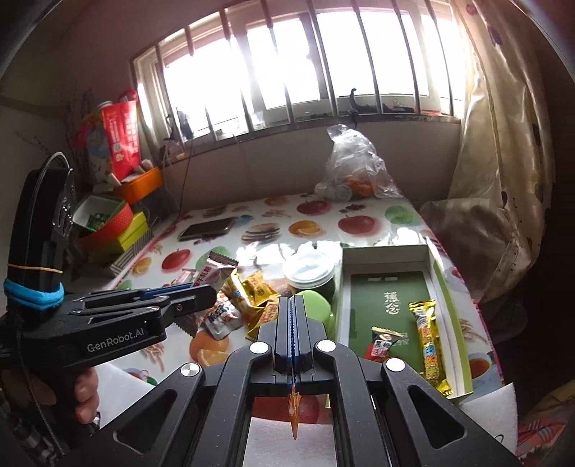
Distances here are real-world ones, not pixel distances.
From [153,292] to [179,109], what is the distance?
821 millimetres

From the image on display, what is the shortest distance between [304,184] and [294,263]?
0.456 meters

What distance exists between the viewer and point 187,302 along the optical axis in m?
0.140

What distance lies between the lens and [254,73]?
593 millimetres

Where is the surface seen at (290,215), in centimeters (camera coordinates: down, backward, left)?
(-7.5, -56.8, -1.0)

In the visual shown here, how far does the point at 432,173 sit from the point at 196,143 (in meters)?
0.842

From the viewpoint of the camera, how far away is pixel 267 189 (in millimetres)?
734

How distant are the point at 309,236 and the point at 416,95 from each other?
23.00 inches

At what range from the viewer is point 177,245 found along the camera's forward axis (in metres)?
0.570

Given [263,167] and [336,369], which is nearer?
[336,369]

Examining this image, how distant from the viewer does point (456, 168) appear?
529mm

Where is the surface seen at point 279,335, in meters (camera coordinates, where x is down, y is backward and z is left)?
(0.038, -0.087, 0.003)

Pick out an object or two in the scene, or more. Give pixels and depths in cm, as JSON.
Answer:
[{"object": "green-capped tub", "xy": [314, 305], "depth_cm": 23.2}, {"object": "green box", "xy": [388, 298], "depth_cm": 28.3}, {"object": "small red-and-black packet", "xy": [383, 347], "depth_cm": 20.7}, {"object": "white-lidded jar", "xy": [311, 271], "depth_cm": 28.6}, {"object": "long gold bar", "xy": [428, 345], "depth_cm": 18.9}]

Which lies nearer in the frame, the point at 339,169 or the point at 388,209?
the point at 388,209

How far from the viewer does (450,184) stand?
59.7 cm

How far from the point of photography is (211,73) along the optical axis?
579 mm

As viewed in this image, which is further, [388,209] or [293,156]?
[293,156]

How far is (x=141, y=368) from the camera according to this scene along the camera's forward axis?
25.4cm
